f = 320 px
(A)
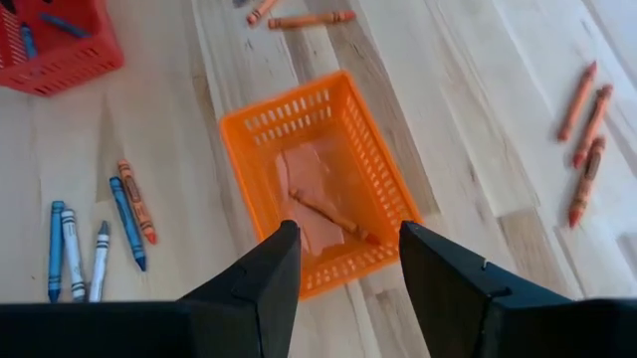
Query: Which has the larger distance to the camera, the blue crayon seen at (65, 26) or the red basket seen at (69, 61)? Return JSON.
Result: {"value": "blue crayon"}
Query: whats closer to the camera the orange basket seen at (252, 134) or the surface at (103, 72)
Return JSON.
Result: {"value": "orange basket seen at (252, 134)"}
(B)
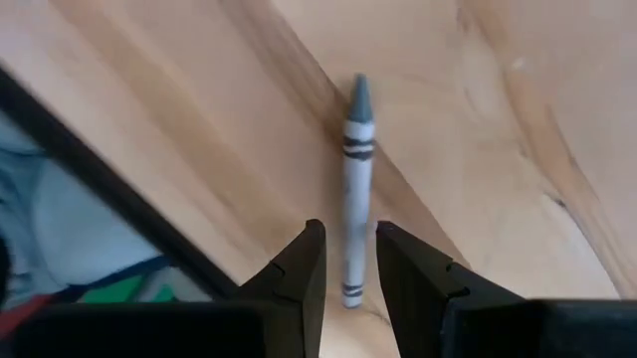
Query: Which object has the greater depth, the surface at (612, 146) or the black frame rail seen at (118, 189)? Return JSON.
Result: {"value": "black frame rail seen at (118, 189)"}
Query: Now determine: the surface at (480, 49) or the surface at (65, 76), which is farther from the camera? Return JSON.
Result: {"value": "surface at (65, 76)"}
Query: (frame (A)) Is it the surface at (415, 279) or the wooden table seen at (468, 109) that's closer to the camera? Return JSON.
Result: {"value": "surface at (415, 279)"}
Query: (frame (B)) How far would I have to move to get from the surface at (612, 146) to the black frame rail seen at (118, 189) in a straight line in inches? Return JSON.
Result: {"value_in": 6.8}
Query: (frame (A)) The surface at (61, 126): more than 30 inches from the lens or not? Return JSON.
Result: {"value": false}
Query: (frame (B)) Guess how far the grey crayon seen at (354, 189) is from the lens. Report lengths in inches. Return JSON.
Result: {"value_in": 4.1}
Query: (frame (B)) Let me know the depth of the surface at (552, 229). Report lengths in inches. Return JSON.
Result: {"value_in": 4.1}
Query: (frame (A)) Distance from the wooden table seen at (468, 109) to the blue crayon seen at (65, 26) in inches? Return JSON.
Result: {"value_in": 16.9}
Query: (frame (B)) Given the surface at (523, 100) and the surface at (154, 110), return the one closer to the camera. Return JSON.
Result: {"value": "surface at (523, 100)"}
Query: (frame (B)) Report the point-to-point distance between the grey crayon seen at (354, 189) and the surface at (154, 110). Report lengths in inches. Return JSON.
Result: {"value_in": 3.0}
